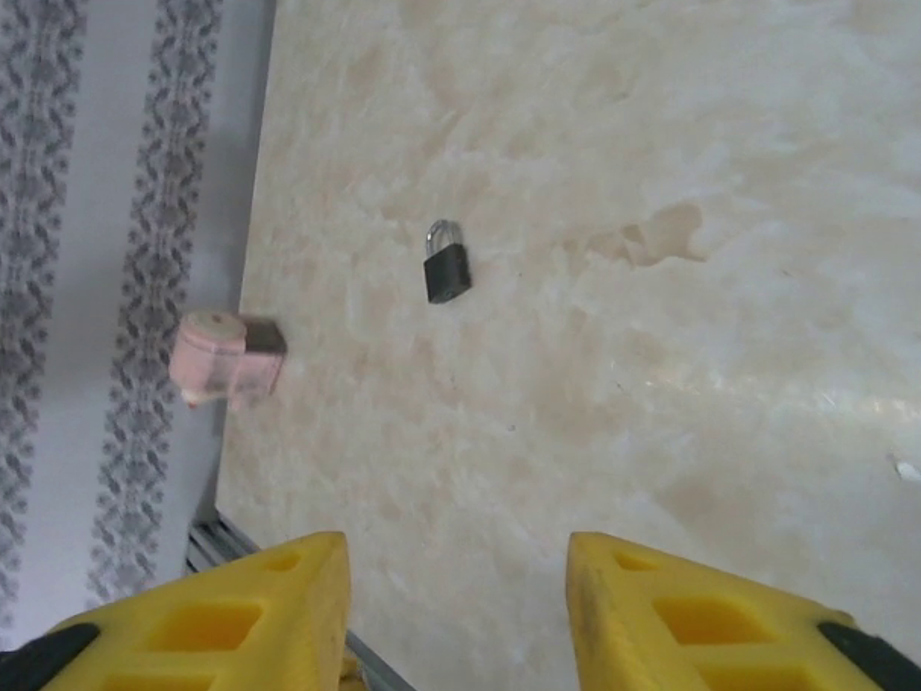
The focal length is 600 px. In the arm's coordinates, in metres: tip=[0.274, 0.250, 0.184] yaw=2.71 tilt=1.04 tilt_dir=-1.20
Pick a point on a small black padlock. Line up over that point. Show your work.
Small black padlock: at (449, 274)
Where the gripper would land: (850, 496)
Error right in the image ~ -0.197 m
Error up in the image ~ 0.123 m
Image right, in the arm's axes = (cos(yaw), sin(yaw)) = (cos(2.71), sin(2.71)) = (-0.908, 0.418)
Image up, in the arm's axes = (-sin(yaw), cos(yaw)) = (-0.418, -0.908)
Move = error right * image right + error up * image up = -0.197 * (-0.908, 0.418) + 0.123 * (-0.418, -0.908) = (0.127, -0.194) m
Goal = tip + move = (0.274, 0.250) + (0.127, -0.194) = (0.401, 0.056) m
Length of the move = sqrt(0.127**2 + (-0.194)**2) = 0.232 m
Lined up before moving (within 0.02 m)? 0.232 >= 0.02, so no
